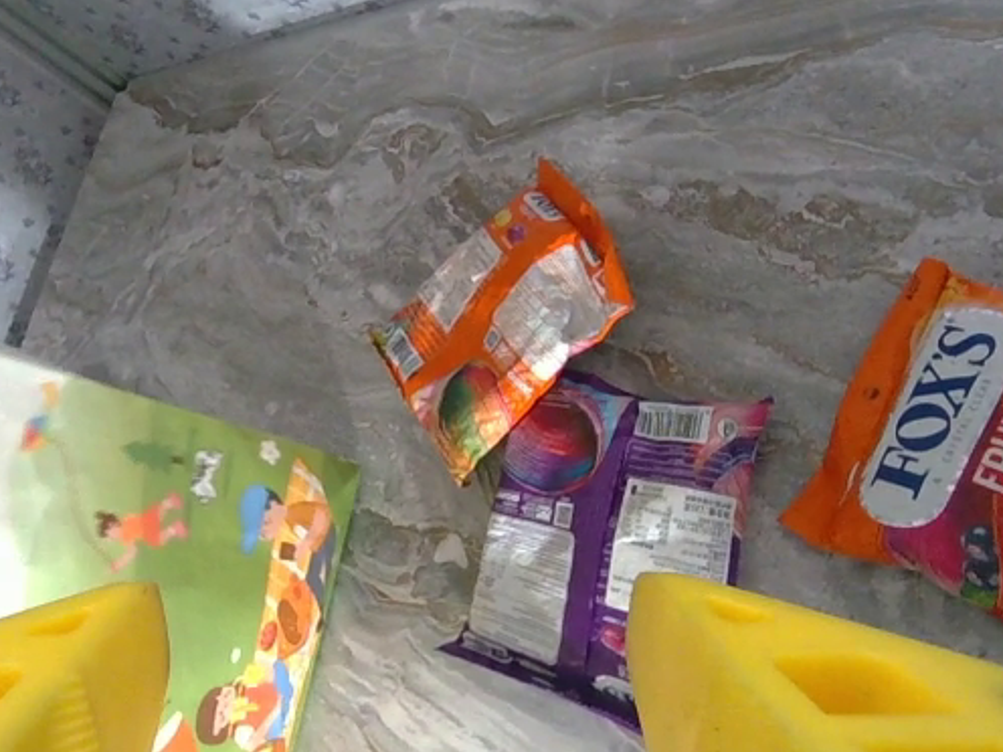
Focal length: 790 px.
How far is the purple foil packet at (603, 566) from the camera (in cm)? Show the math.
Physical size ≈ 14.4 cm
Endpoints: (564, 696), (655, 400)
Size in pixels = sqrt((655 - 564)^2 + (696 - 400)^2) = 310 px
Distance from the camera = focal length * physical size / size in pixels = 790 * 14.4 / 310 = 36.7 cm
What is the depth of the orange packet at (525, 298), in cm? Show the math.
Physical size ≈ 15.0 cm
Endpoints: (415, 411), (601, 221)
Size in pixels = sqrt((601 - 415)^2 + (411 - 221)^2) = 266 px
Distance from the camera = focal length * physical size / size in pixels = 790 * 15.0 / 266 = 44.5 cm
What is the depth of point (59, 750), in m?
0.07
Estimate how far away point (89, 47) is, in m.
0.86
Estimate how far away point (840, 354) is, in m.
0.37
